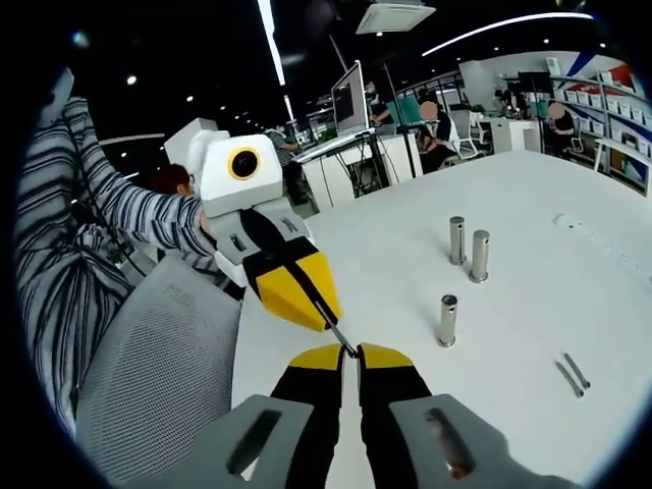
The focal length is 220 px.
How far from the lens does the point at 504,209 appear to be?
0.331 m

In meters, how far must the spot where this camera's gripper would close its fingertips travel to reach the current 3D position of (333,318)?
0.025

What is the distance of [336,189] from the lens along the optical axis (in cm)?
205.7

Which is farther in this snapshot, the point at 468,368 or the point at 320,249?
the point at 320,249

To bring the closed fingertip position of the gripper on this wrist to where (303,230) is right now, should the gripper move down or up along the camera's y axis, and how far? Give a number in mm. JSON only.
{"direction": "up", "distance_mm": 76}

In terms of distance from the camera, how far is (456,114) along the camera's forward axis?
195.3 centimetres

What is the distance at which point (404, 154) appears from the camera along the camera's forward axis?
1.929 metres

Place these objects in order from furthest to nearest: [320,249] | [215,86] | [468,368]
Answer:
[215,86] > [320,249] > [468,368]

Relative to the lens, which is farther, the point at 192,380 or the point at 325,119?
the point at 325,119

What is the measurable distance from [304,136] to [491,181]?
176.47 inches

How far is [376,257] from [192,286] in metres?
0.307

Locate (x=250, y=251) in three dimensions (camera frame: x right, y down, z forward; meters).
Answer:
(-0.061, 0.001, 0.138)

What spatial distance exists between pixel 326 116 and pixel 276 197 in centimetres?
471.3

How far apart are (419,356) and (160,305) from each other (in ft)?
1.085

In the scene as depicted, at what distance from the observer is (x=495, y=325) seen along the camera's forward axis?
170 mm

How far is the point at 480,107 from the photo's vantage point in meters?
2.965

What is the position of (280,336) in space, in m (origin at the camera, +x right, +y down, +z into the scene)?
(-0.077, 0.114, 0.257)

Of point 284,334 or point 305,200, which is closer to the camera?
point 284,334

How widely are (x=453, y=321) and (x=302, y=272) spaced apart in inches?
5.16

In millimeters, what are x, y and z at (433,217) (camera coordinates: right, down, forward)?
(183, -62, 391)

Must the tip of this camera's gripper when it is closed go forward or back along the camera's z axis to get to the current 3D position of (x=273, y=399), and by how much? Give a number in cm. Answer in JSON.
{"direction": "back", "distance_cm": 7.3}

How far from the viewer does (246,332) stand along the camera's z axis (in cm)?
27.8

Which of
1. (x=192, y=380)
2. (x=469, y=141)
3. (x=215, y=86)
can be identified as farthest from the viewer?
(x=215, y=86)

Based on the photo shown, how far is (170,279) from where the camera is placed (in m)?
0.259

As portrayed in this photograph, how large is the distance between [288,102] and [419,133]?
3101mm

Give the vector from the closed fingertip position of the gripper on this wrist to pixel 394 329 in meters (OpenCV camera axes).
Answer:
(0.056, 0.026, 0.093)

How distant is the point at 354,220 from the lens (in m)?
0.489
